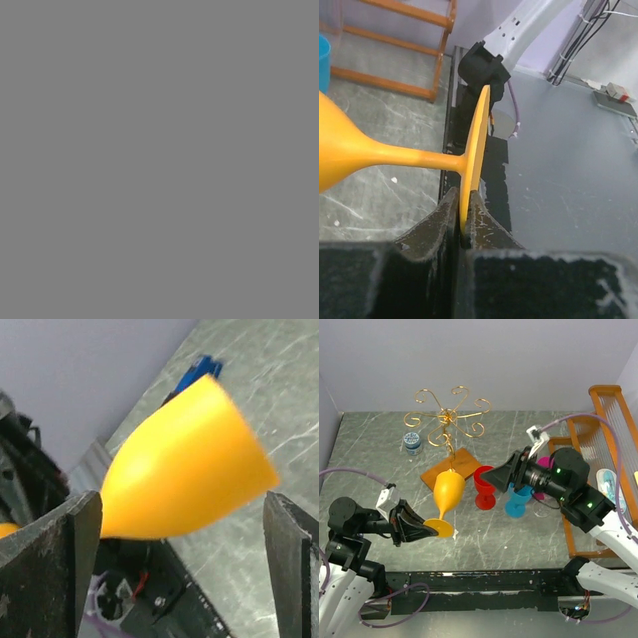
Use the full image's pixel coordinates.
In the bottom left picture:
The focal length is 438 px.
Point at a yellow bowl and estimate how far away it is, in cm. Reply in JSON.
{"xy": [187, 463], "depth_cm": 23.7}
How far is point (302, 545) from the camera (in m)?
0.09
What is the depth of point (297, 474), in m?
0.53
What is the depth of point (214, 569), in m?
0.54
